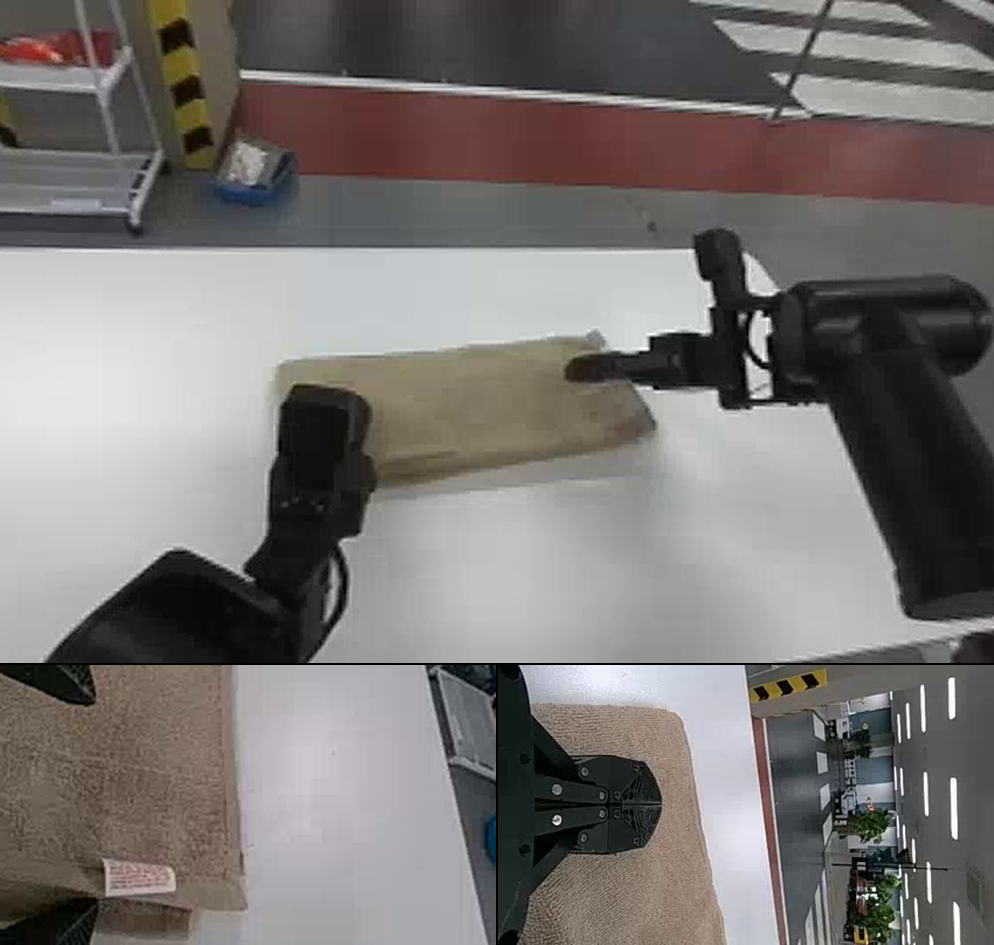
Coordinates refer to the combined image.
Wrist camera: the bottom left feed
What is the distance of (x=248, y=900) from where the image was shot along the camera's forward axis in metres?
0.231

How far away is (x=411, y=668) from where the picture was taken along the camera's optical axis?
1.378 ft

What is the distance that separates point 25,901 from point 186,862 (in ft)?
0.225

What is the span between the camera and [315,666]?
348mm

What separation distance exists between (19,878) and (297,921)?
0.140 m

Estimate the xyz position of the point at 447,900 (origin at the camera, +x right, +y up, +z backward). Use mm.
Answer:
(141, -67, -303)

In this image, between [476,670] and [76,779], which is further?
[476,670]

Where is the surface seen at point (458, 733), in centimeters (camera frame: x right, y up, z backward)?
(93.3, 31.4, -187.6)

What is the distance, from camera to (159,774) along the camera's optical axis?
0.219 metres

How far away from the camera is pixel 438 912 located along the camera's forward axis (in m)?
0.294

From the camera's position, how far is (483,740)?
6.415ft

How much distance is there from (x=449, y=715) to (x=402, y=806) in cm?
180.8

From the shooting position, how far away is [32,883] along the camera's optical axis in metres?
0.167

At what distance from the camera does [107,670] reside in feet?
0.761

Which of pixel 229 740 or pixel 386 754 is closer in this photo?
pixel 229 740

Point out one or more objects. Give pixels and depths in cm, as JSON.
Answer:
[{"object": "small white label", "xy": [139, 878], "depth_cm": 17.3}, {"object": "towel", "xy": [82, 751], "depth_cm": 20.6}]

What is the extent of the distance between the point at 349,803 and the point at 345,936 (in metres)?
0.091

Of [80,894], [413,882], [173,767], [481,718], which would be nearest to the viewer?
[80,894]
